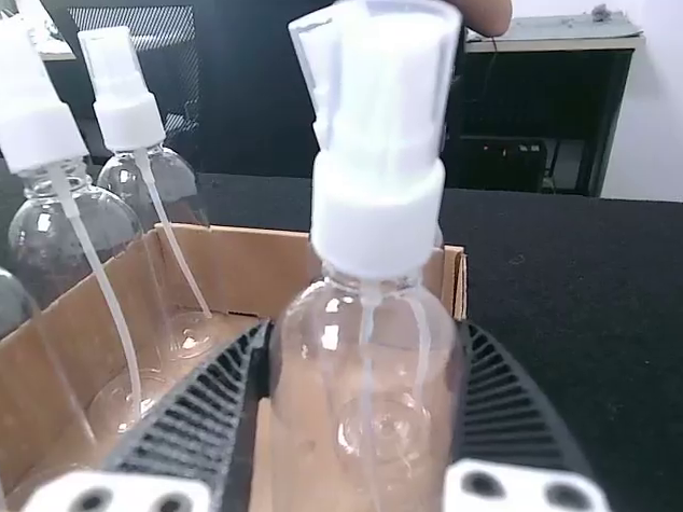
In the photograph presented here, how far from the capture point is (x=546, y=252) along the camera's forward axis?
285 millimetres

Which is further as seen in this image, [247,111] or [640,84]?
[640,84]

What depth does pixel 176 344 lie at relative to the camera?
23.2cm

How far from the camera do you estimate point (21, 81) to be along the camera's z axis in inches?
5.36

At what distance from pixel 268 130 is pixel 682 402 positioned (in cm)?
54.5

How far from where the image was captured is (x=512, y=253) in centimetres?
28.6

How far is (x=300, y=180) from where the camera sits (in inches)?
15.62

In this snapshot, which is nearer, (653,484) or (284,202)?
(653,484)

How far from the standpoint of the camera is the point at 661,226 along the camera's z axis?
11.89 inches

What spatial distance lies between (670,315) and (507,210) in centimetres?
11.9

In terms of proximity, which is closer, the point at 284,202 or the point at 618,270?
the point at 618,270

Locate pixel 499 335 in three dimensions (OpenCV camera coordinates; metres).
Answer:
(0.074, 0.037, 0.231)

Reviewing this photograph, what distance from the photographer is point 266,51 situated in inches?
22.58

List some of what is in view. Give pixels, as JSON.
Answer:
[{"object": "capped bottle", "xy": [368, 267]}]

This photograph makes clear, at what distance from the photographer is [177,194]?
0.202m

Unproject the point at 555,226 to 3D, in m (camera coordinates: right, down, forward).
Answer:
(0.134, -0.018, 0.309)

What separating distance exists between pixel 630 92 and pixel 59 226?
1.732m

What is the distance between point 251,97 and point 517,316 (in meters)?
0.479
